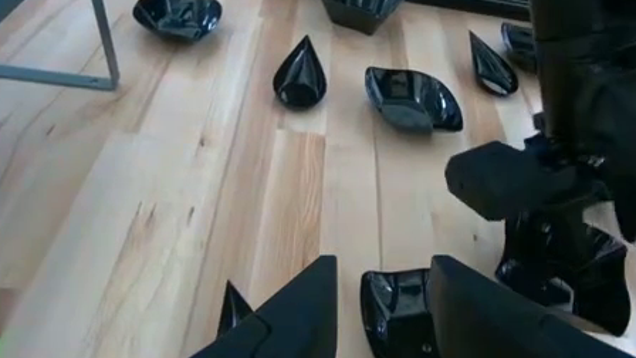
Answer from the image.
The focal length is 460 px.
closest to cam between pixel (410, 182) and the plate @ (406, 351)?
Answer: It looks like the plate @ (406, 351) is nearer.
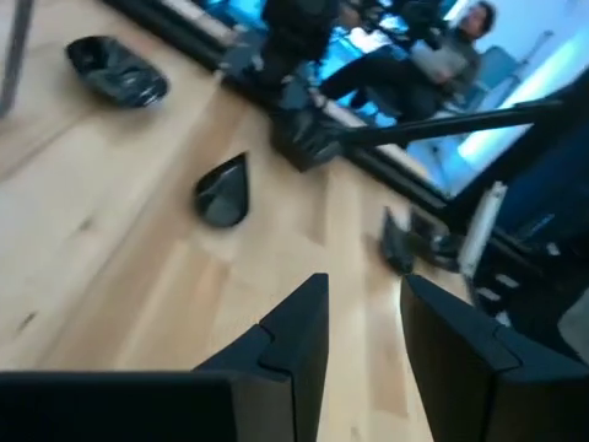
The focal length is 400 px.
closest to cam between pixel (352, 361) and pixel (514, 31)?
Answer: It looks like pixel (352, 361) is nearer.
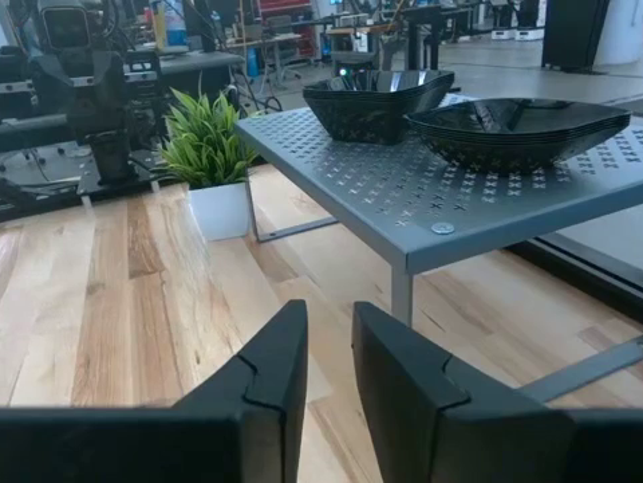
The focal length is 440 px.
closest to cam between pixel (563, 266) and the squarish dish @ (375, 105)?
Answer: It looks like the squarish dish @ (375, 105) is nearer.
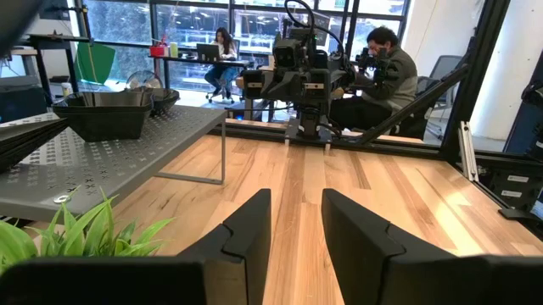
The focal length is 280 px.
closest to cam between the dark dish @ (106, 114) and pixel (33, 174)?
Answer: It looks like pixel (33, 174) is nearer.
